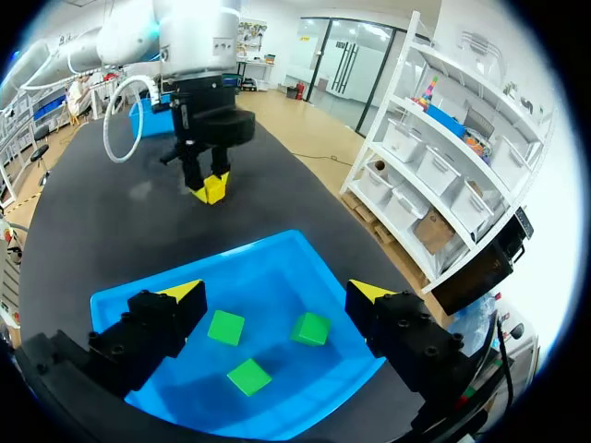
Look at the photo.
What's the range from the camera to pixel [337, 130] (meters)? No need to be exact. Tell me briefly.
Somewhere near 2.42 metres.
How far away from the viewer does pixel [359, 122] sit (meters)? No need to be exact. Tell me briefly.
I'd estimate 2.62 metres.
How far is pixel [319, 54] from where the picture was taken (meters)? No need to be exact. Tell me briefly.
Estimated at 2.40 metres.
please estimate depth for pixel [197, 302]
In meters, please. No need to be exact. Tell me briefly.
Roughly 0.09 metres.
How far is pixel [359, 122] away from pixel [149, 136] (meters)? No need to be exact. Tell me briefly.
~2.96 metres
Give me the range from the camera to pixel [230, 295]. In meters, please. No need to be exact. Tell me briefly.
Roughly 0.21 metres from the viewpoint.
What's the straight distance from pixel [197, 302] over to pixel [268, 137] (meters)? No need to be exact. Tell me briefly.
It comes to 0.47 metres.
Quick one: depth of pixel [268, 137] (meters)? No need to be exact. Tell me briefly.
It's roughly 0.49 metres from the lens.
